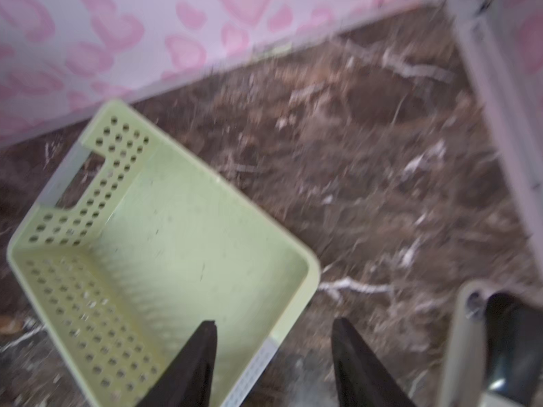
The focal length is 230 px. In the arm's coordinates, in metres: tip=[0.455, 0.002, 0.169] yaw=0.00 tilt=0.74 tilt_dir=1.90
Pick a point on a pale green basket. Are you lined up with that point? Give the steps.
Pale green basket: pixel (165, 254)
Going straight down, the gripper lands at: (302, 301)
Error right in the picture ~ -0.190 m
Error up in the picture ~ 0.033 m
Picture right, in the arm's axes = (cos(yaw), sin(yaw)) = (cos(0.00), sin(0.00)) = (1.000, 0.000)
Picture up, in the arm's axes = (-sin(yaw), cos(yaw)) = (0.000, 1.000)
Move = error right * picture right + error up * picture up = -0.190 * (1.000, 0.000) + 0.033 * (0.000, 1.000) = (-0.190, 0.033) m
Target = tip + move = (0.455, 0.002) + (-0.190, 0.033) = (0.265, 0.035) m
Length of the move = sqrt((-0.190)**2 + 0.033**2) = 0.193 m
Lined up (within 0.02 m)? 0.193 >= 0.02, so no
